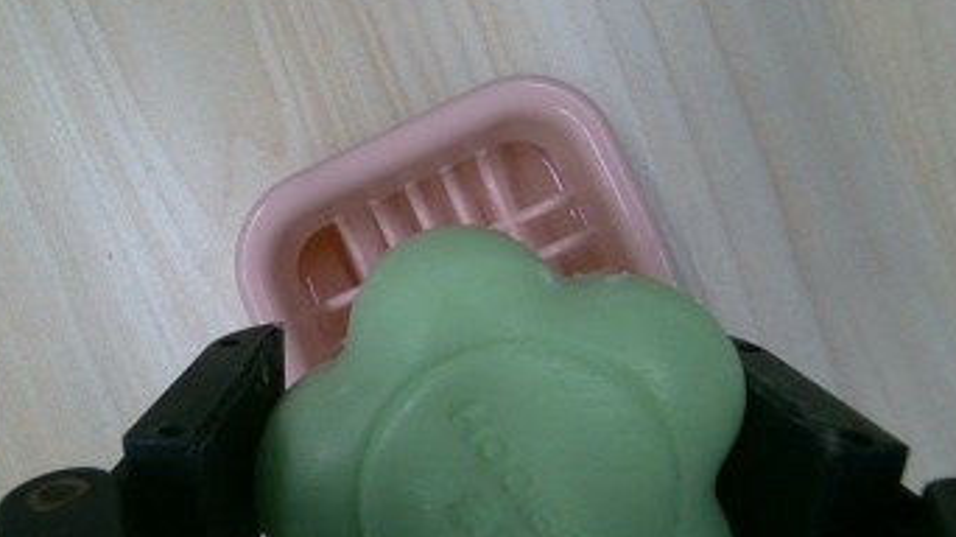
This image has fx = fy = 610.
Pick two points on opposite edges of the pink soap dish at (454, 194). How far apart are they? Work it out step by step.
True size ≈ 8.4 cm
Edge pixels: (237, 271), (630, 169)
Size in the image = √((630 − 237)² + (271 − 169)²) = 406 px
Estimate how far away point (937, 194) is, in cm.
14.8
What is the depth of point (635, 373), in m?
0.069
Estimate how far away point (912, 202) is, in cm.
14.8
